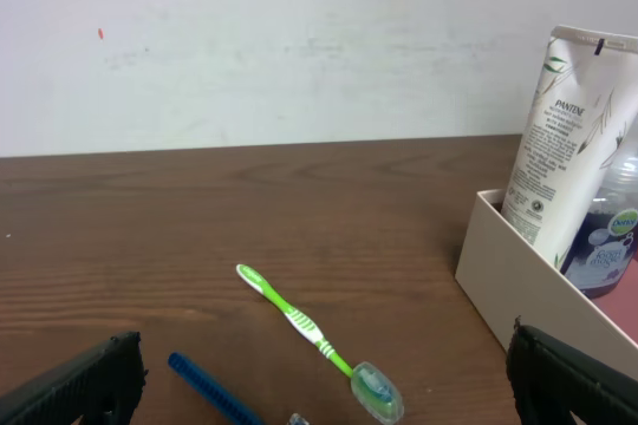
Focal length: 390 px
The true width of the white tube is 5.5 cm.
The maximum extent of the white tube is roughly 12.3 cm.
The range from the camera to the green toothbrush at (375, 390) is 23.7 cm.
In camera coordinates, the white tube has a depth of 20.7 cm.
